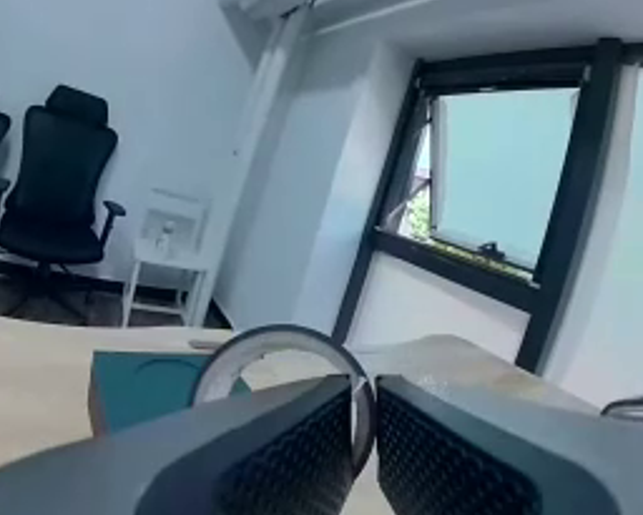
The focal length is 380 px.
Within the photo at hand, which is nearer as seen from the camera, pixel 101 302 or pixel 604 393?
pixel 604 393

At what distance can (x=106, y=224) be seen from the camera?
75.81 inches

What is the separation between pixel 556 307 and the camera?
3.418 feet

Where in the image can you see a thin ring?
(277, 332)

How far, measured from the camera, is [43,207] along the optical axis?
1850 millimetres

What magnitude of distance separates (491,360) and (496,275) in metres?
0.46

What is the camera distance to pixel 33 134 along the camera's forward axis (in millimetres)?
1717

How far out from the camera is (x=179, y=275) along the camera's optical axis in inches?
100.80

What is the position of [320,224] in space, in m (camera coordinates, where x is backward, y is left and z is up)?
(-1.698, 0.008, 0.145)

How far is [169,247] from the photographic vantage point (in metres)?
2.22

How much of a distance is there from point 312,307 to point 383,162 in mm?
777

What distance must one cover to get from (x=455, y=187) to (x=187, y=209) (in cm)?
163.7

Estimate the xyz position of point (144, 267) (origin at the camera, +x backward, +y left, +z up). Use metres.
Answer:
(-2.421, 1.156, -0.086)

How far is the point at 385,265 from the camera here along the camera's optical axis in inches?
71.17

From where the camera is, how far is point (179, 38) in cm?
206.8

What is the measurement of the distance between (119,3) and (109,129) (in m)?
0.76

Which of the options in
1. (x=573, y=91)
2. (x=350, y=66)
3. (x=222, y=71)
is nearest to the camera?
(x=573, y=91)

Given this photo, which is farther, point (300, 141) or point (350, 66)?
point (300, 141)
